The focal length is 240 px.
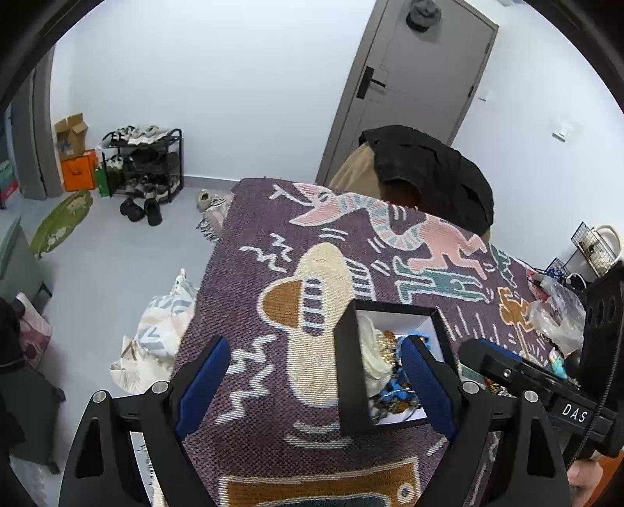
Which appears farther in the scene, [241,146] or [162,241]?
[241,146]

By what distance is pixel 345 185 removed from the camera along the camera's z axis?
2.053 ft

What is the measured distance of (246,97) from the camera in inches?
46.41

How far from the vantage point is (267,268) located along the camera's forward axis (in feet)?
0.941

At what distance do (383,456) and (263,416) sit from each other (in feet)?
0.388

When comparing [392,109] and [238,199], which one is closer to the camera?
[238,199]

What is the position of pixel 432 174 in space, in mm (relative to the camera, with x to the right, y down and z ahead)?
(338, -277, 585)

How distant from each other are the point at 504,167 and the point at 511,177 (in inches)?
3.33

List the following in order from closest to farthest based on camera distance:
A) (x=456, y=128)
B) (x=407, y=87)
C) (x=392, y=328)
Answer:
(x=392, y=328)
(x=407, y=87)
(x=456, y=128)

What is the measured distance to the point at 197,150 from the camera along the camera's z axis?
140.4cm

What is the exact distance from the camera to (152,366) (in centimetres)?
35.9

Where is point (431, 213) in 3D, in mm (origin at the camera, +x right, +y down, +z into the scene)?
(349, -171, 638)

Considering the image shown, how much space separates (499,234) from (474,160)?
1.833 ft

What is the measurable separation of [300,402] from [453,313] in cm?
26.7

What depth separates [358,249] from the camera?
366 mm

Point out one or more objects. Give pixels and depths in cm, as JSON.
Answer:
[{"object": "gold ornament", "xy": [386, 343], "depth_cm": 21.4}]

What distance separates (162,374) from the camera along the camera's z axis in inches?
13.90

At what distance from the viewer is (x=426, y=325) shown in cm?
23.9
